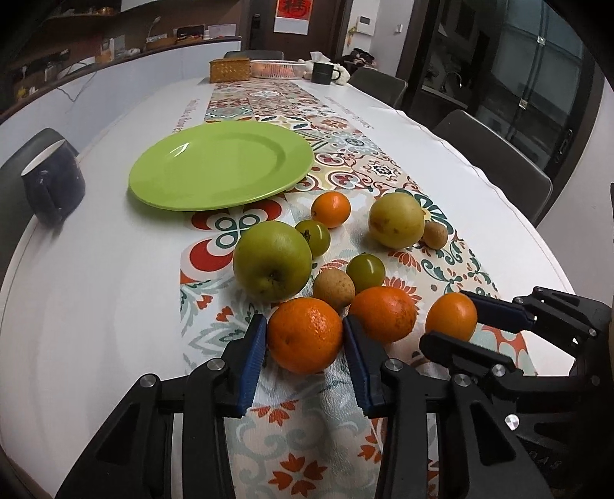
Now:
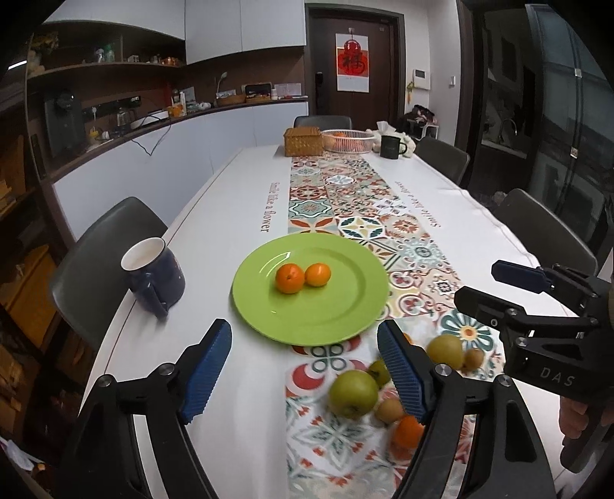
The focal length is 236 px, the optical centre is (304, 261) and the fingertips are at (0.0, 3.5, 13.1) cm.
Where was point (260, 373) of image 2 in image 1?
[150, 259]
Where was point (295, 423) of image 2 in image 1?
[194, 320]
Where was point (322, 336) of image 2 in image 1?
[227, 199]
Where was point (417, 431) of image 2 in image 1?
[380, 302]
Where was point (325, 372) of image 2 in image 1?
[235, 246]
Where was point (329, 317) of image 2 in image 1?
[240, 184]
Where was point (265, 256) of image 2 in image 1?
[171, 145]
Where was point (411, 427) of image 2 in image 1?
[370, 297]
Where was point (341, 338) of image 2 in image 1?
[254, 198]
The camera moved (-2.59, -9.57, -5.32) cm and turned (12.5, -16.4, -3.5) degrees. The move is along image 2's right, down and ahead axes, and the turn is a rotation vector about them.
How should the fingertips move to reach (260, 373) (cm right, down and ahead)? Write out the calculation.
Match in image 1: (150, 259)
Lens distortion: too large to triangulate
Depth ≈ 24.1 cm
Right of the camera ≈ -4.9 cm
Down from the camera ≈ 12.6 cm
Offset = (right, down, depth) - fingertips = (-4.9, 12.6, 24.1) - (0.0, 3.5, 13.1) = (-4.9, 9.1, 11.0) cm
Is that point where the fingertips would close? no
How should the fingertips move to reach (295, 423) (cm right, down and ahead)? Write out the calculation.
Match in image 1: (194, 320)
Lens distortion: too large to triangulate
Depth ≈ 19.6 cm
Right of the camera ≈ -0.9 cm
Down from the camera ≈ 16.2 cm
Offset = (right, down, depth) - fingertips = (-0.9, 16.2, 19.6) - (0.0, 3.5, 13.1) = (-0.9, 12.7, 6.5) cm
Is that point where the fingertips would close? no
